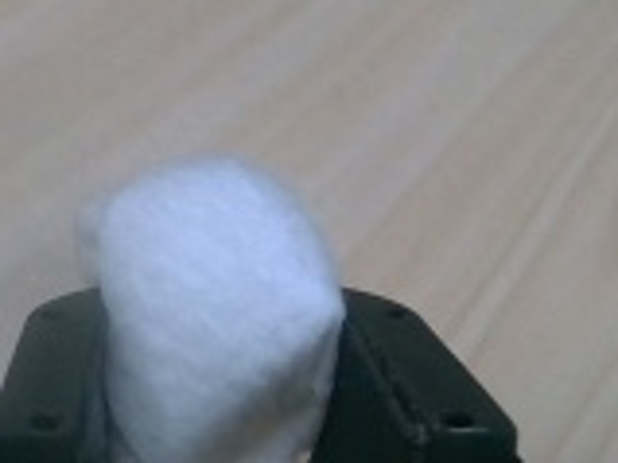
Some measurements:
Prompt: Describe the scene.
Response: A soft-looking white wad sits between the two dark jaws of a gripper. Behind it is a pale surface with a wood-like grain. The picture is rather blurry.

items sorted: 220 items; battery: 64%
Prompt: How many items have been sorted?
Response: 220 items

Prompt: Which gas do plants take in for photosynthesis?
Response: Carbon dioxide

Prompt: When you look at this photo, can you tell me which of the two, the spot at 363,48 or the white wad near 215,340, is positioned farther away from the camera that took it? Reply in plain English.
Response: Of the spot at 363,48 and the white wad near 215,340, the one farther from the camera is the spot at 363,48.

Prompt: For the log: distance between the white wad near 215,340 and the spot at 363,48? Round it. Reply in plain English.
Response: The Euclidean distance from the white wad near 215,340 to the spot at 363,48 measures 0.11 m.

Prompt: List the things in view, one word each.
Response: Wad, gripper, surface

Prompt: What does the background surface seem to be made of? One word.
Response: Wood

